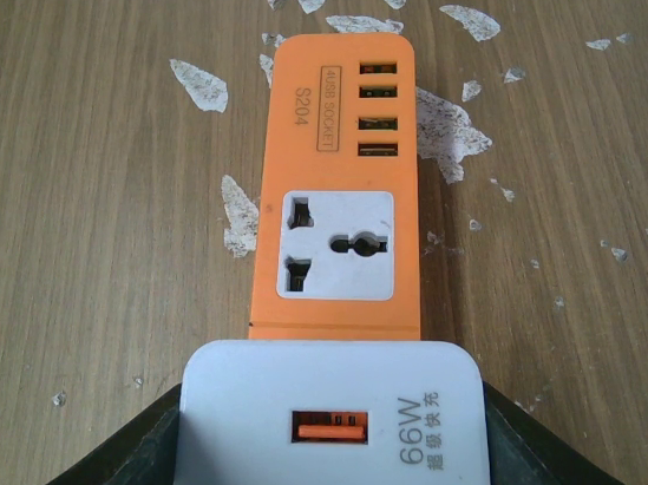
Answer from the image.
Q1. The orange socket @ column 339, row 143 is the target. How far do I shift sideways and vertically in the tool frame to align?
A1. 0.3 cm right, 3.7 cm up.

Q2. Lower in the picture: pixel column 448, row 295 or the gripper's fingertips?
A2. The gripper's fingertips.

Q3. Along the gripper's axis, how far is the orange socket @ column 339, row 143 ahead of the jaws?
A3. 7.6 cm forward.

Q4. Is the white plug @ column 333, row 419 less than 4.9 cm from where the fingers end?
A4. yep

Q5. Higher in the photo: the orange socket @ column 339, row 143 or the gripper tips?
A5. The orange socket @ column 339, row 143.

